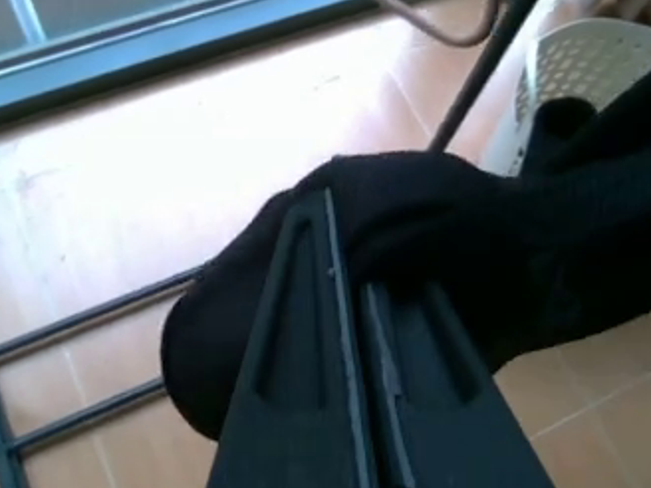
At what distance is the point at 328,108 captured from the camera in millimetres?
1337

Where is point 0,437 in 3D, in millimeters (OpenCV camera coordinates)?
(-512, 305, 994)

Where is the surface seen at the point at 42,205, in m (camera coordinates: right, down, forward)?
(-0.523, -0.072, 1.170)

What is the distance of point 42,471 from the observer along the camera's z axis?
1.011 m

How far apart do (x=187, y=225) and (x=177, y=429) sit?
1.207 feet

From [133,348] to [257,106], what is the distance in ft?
1.778

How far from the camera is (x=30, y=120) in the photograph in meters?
1.229

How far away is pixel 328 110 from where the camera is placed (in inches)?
52.54

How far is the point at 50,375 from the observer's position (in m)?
1.064

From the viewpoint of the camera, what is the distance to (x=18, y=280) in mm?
1113

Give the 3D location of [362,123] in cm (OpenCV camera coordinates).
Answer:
(7.3, -24.8, 133.4)

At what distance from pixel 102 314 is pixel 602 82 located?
1.008 metres

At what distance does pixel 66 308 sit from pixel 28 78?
0.456 metres

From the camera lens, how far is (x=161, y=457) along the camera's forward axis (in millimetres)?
1045

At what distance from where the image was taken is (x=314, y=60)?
1.378m

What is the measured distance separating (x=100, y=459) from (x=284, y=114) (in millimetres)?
734

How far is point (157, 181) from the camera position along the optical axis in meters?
1.220

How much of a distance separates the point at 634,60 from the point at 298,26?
65.5 centimetres
